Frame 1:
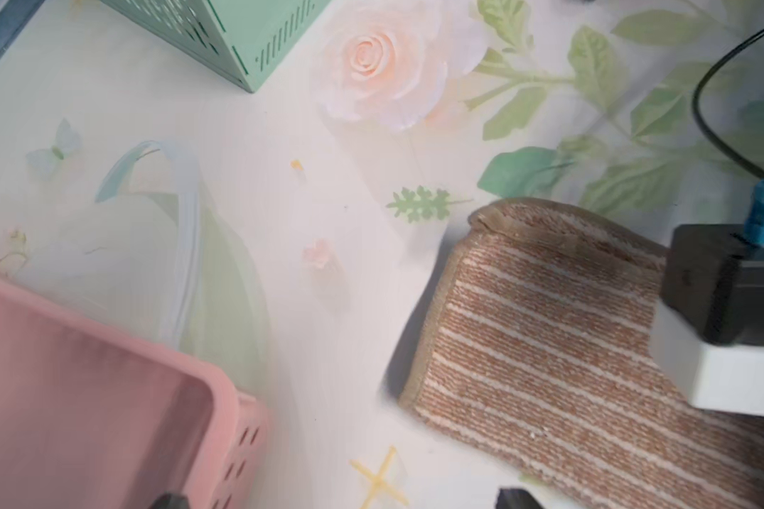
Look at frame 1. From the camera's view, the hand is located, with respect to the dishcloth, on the left.
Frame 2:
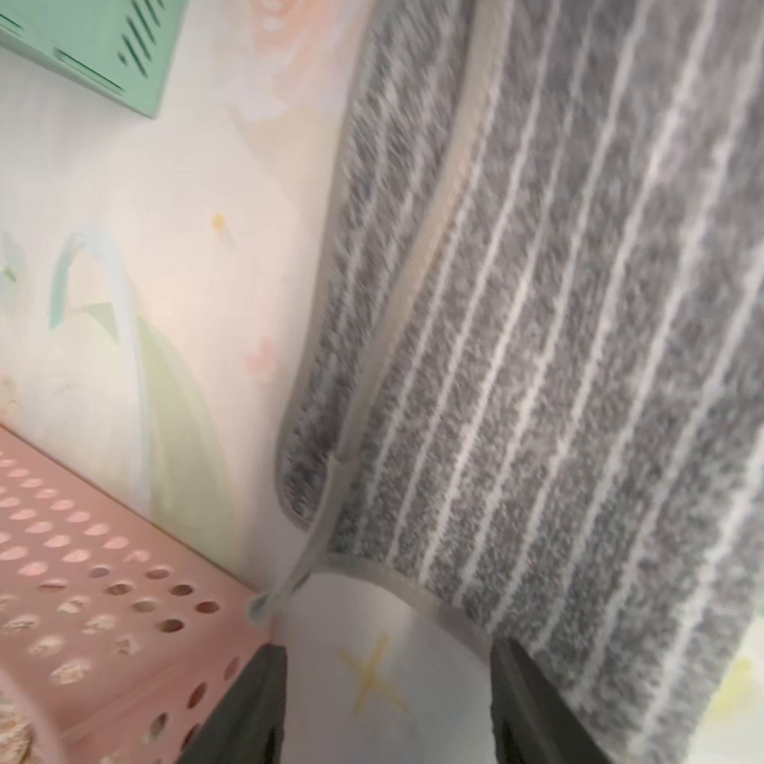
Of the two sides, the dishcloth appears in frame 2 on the right.
